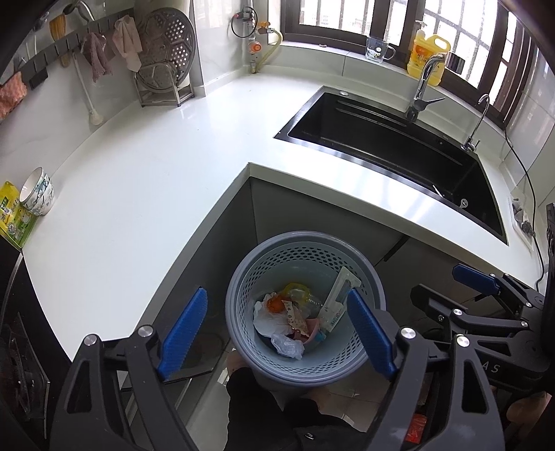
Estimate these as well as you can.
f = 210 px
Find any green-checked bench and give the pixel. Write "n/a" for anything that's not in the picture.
n/a
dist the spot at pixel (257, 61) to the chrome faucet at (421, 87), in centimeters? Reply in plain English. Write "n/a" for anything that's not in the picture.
The Euclidean distance from the spot at pixel (257, 61) to the chrome faucet at (421, 87) measures 63.1 centimeters.
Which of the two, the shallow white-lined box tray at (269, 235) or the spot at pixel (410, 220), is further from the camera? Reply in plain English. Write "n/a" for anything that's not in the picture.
n/a
